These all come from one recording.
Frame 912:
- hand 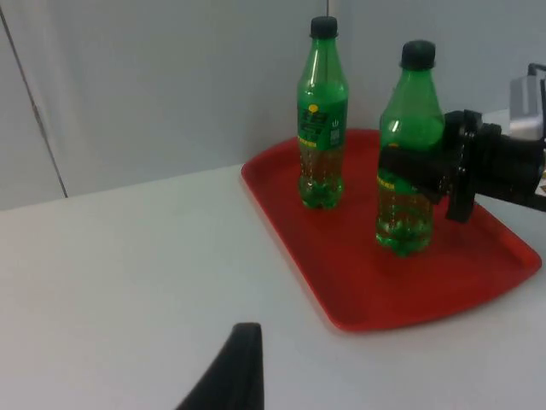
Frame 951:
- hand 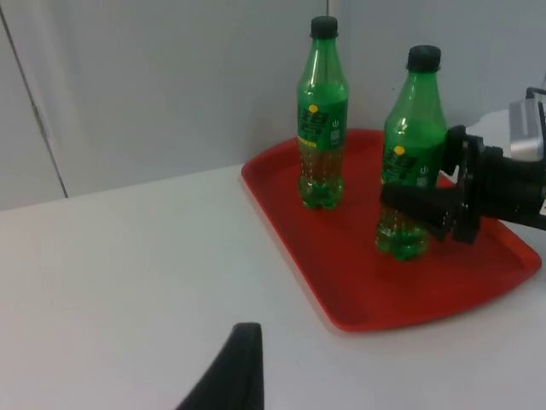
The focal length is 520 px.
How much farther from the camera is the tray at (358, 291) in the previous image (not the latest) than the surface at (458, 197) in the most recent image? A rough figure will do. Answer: 8 centimetres
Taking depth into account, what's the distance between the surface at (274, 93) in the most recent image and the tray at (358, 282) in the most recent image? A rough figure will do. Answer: approx. 30 centimetres
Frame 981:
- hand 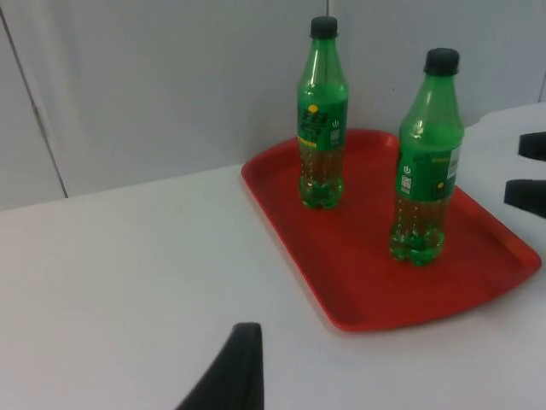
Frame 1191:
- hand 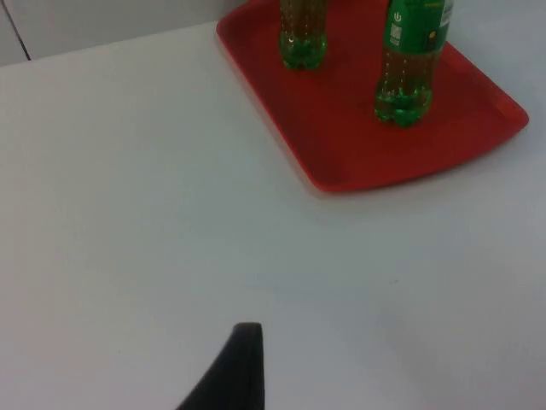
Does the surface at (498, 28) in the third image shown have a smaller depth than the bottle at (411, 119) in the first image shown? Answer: no
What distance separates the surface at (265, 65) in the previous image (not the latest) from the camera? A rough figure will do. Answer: approx. 69 centimetres
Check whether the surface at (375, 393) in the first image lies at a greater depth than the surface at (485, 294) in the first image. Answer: no
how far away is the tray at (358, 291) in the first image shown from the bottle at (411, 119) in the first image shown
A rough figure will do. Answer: approx. 19 centimetres
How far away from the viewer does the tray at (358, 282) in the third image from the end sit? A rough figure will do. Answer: approx. 58 centimetres
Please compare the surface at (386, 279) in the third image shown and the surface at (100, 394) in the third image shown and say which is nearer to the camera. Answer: the surface at (100, 394) in the third image shown
